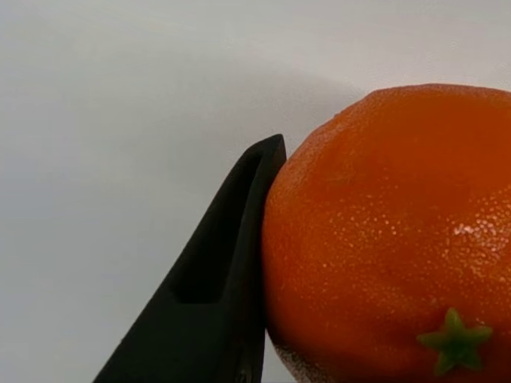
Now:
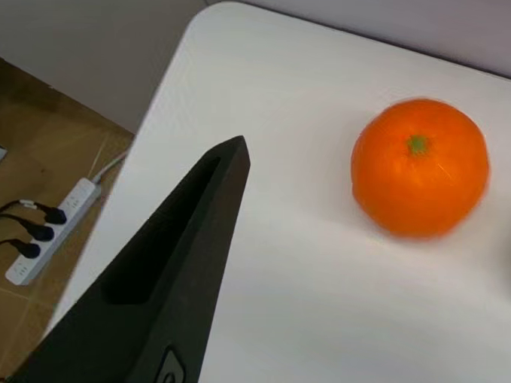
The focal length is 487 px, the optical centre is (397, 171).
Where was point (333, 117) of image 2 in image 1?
[285, 41]
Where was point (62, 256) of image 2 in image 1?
hidden
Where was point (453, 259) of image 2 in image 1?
out of view
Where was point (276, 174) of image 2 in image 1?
[178, 155]
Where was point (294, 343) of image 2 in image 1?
out of view
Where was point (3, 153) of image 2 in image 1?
out of view
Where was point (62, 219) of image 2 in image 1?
hidden
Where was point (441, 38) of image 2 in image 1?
out of view
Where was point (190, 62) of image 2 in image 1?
out of view
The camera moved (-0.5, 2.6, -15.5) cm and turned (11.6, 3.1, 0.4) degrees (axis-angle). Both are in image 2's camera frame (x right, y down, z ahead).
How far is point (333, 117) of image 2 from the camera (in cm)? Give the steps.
In image 1: (285, 41)
Lens distortion: small
Without the rotation = (285, 41) rotated by (-11.6, -3.1, -0.4) degrees = (260, 142)
Shift in x = 260 - 333 = -73 px
Pixels from centre = 260 - 397 = -137 px
Depth = (focal length * move right - pixels from centre * move ahead) / shift = (487 * (-0.5) - (-137) * (-15.5)) / (-73) = (-243.5 - 2123.5) / (-73) = -2367 / (-73) = 32.4 cm
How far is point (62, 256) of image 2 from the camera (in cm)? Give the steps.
In image 1: hidden, so can't triangulate
Depth: about 107.9 cm
